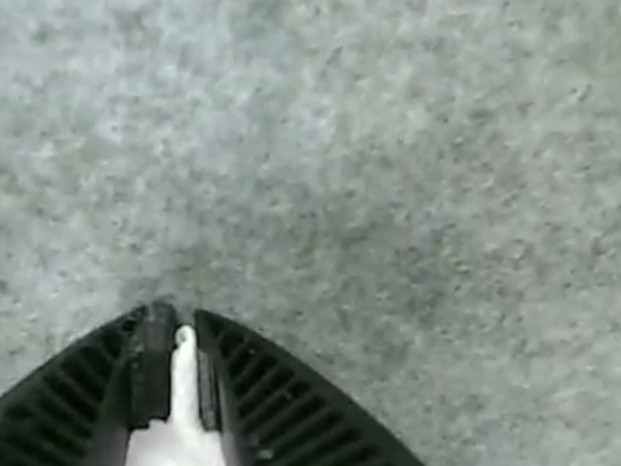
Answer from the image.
Find the distance between the spot at (120, 376) and the camera.
Answer: 10.6 centimetres or so.
Find the distance between the spot at (515, 115) and the camera.
Answer: 11.4 centimetres or so.
Find the distance between the spot at (36, 264) and the camera.
Answer: 11.0 centimetres or so.
Find the distance between the spot at (285, 456) and the camera.
Answer: 9.5 centimetres or so.
Find the distance between the spot at (366, 93) and the camera.
Answer: 10.8 centimetres or so.
